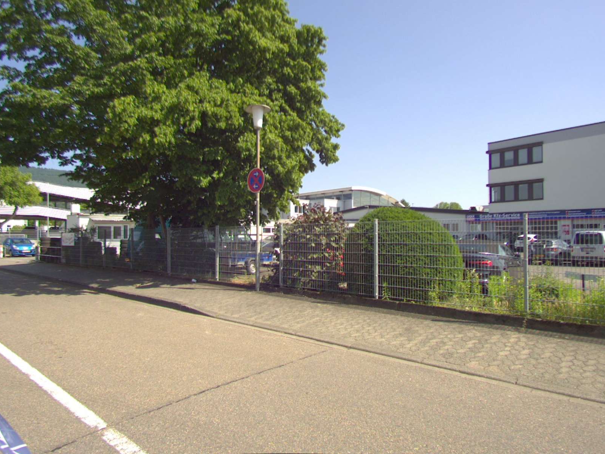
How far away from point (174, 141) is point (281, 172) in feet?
10.4

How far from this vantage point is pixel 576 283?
18.4ft

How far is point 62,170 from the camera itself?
549 inches

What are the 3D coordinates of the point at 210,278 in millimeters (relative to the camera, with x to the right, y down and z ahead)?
(-2479, 1342, 10017)

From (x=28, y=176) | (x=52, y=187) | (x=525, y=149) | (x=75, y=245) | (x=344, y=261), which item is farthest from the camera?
(x=52, y=187)

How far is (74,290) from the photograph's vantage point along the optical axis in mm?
9044

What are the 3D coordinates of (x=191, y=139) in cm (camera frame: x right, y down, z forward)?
(-326, -250, 1095)

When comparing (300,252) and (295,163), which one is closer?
(300,252)

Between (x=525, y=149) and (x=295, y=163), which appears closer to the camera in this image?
(x=295, y=163)

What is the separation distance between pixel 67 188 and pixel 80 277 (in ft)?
149

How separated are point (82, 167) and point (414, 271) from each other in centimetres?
1319

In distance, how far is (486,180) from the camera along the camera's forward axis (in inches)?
1597

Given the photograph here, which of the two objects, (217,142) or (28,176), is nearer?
(217,142)

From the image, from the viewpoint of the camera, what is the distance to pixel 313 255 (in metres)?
8.62

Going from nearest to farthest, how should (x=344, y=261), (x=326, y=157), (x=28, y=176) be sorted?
(x=344, y=261) < (x=326, y=157) < (x=28, y=176)

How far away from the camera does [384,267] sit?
7.56 metres

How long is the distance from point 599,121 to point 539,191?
23.4 feet

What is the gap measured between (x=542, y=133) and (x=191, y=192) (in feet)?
122

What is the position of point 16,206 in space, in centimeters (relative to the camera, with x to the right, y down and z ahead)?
(-3214, -228, 4114)

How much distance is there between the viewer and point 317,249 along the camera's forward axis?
9.36 metres

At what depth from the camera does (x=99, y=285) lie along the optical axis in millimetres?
10287

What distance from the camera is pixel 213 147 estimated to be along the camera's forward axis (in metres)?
10.5

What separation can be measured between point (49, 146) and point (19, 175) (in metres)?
33.1
